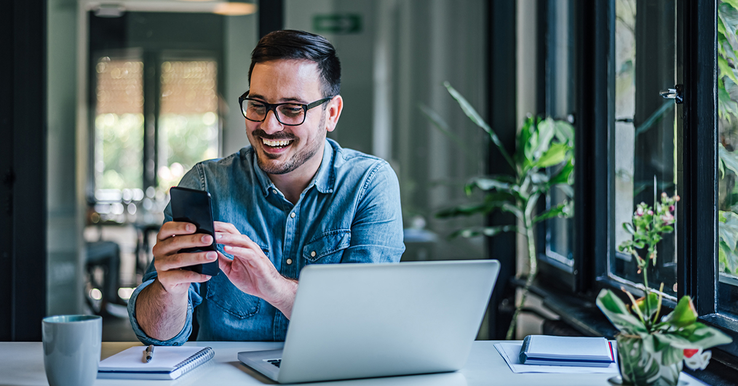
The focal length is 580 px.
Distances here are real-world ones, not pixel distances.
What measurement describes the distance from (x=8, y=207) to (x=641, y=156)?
2804mm

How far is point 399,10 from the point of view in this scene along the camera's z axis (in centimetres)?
308

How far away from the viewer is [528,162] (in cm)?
257

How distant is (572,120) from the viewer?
101 inches

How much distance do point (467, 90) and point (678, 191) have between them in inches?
67.0

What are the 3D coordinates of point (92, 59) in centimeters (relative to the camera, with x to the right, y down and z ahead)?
(-155, -75, 325)

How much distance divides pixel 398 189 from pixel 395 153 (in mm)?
1387

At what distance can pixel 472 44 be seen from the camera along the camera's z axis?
10.2 ft

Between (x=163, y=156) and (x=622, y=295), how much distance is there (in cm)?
276

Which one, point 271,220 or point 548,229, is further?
point 548,229

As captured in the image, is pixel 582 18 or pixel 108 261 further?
pixel 108 261

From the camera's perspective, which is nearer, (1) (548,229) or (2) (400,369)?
(2) (400,369)

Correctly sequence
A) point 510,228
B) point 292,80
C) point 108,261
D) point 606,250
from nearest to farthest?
point 292,80 < point 606,250 < point 510,228 < point 108,261

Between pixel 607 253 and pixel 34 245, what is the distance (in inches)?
103

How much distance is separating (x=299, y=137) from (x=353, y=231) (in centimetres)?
29

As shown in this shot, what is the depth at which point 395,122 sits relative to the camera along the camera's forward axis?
3.09m

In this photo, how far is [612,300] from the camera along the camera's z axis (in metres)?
0.96

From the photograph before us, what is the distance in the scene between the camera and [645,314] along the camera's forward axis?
98 centimetres

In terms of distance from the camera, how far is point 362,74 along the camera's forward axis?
3.05 metres

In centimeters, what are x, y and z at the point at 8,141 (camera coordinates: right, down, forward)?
(-175, -25, 281)

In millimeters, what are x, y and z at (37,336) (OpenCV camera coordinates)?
(-1648, 712, 2885)

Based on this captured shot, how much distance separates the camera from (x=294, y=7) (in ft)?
9.88

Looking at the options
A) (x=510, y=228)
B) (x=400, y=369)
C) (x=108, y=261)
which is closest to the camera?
(x=400, y=369)
